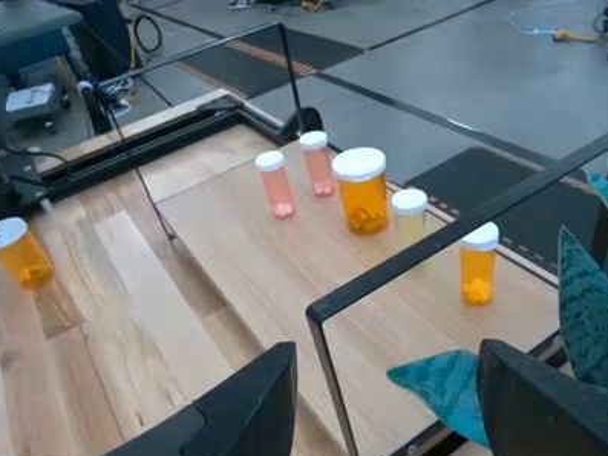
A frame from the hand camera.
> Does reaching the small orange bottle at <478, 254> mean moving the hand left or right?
Right
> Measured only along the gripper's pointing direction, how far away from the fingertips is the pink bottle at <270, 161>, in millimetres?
364 millimetres
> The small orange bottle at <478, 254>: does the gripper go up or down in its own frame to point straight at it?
Down
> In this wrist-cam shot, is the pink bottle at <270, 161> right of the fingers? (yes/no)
No
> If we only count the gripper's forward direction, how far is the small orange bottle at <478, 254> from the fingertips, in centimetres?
23.1 centimetres
